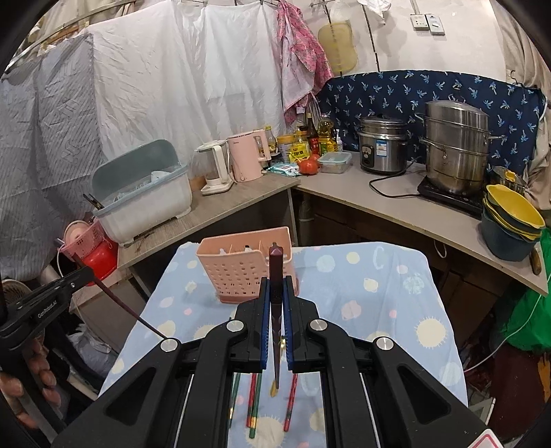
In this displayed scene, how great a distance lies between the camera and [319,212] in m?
1.073

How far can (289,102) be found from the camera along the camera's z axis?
114.1 cm

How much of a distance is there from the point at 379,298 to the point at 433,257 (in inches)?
15.80

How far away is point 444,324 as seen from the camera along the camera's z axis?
28.3 cm

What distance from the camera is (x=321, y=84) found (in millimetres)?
1137

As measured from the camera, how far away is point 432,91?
650mm

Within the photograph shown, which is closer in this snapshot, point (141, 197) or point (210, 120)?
point (141, 197)

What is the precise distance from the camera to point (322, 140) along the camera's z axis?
1118 mm

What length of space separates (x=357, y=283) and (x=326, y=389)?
0.434 metres

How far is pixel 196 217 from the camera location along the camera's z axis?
29.81 inches

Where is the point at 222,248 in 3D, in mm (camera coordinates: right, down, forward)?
(-119, 36, 457)

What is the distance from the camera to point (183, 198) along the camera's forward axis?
29.45 inches

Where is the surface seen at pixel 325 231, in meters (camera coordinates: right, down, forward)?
(0.253, -0.005, 1.105)

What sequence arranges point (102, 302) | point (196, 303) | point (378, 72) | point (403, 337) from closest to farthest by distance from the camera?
point (403, 337) < point (196, 303) < point (102, 302) < point (378, 72)

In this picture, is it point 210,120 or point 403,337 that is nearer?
point 403,337

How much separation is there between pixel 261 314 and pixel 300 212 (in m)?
1.044

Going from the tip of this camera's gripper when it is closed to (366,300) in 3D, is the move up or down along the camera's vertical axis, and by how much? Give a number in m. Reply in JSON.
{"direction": "down", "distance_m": 0.105}

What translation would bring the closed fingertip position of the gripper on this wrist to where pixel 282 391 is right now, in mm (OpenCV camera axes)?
(8, 224, 149)

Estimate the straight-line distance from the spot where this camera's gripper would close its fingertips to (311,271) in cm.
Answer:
38.1

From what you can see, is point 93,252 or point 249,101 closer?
point 93,252

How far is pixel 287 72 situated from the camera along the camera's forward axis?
3.438 feet

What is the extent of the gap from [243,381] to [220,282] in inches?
8.39

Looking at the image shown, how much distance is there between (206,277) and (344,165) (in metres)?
0.782

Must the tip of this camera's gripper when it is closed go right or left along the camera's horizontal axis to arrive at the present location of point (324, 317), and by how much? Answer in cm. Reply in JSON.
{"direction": "right", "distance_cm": 9.3}

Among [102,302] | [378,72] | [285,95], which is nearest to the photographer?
[102,302]

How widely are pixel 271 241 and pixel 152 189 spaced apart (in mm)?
501

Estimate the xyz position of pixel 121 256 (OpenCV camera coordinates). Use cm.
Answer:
(-55.4, 8.7, 61.3)
